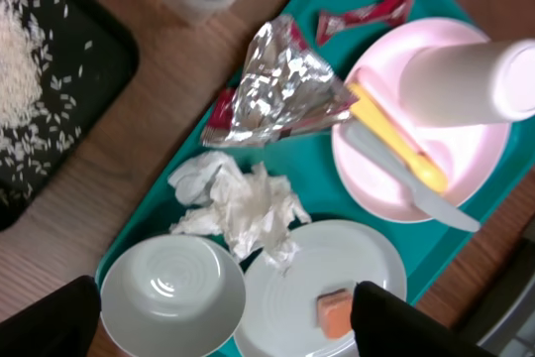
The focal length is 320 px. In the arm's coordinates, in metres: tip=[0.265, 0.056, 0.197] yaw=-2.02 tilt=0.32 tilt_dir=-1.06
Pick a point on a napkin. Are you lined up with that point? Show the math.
Napkin: pixel (249, 203)
Going straight down, the gripper lands at: (186, 179)
Gap right in the image ≈ 0.049 m
Gap up in the image ≈ -0.019 m
Image right, in the arm's axes = (cos(yaw), sin(yaw)) = (cos(-2.02), sin(-2.02)) = (-0.434, -0.901)
Image up, in the arm's axes = (-sin(yaw), cos(yaw)) = (0.901, -0.434)
Move = gap right × image right + gap up × image up = 0.049 × (-0.434, -0.901) + (-0.019) × (0.901, -0.434) = (-0.038, -0.036) m
New position = tip + move = (0.265, 0.056) + (-0.038, -0.036) = (0.227, 0.020) m
Length of the move = √((-0.038)² + (-0.036)²) = 0.052 m
Lined up (within 0.02 m)? 0.052 ≥ 0.02, so no
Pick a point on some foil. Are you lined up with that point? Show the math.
Foil: pixel (290, 98)
Going straight down, the gripper lands at: (186, 179)
Gap right in the image ≈ 0.083 m
Gap up in the image ≈ 0.065 m
Image right, in the arm's axes = (cos(yaw), sin(yaw)) = (cos(-2.02), sin(-2.02)) = (-0.434, -0.901)
Image up, in the arm's axes = (-sin(yaw), cos(yaw)) = (0.901, -0.434)
Move = gap right × image right + gap up × image up = 0.083 × (-0.434, -0.901) + 0.065 × (0.901, -0.434) = (0.023, -0.103) m
New position = tip + move = (0.265, 0.056) + (0.023, -0.103) = (0.288, -0.047) m
Length of the move = √(0.023² + (-0.103)²) = 0.106 m
Lined up (within 0.02 m)? 0.106 ≥ 0.02, so no
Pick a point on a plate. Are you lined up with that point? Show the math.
Plate: pixel (346, 256)
Going straight down, the gripper lands at: (186, 179)
Gap right in the image ≈ 0.164 m
Gap up in the image ≈ -0.090 m
Image right, in the arm's axes = (cos(yaw), sin(yaw)) = (cos(-2.02), sin(-2.02)) = (-0.434, -0.901)
Image up, in the arm's axes = (-sin(yaw), cos(yaw)) = (0.901, -0.434)
Move = gap right × image right + gap up × image up = 0.164 × (-0.434, -0.901) + (-0.090) × (0.901, -0.434) = (-0.152, -0.109) m
New position = tip + move = (0.265, 0.056) + (-0.152, -0.109) = (0.113, -0.053) m
Length of the move = √((-0.152)² + (-0.109)²) = 0.187 m
Lined up (within 0.02 m)? 0.187 ≥ 0.02, so no
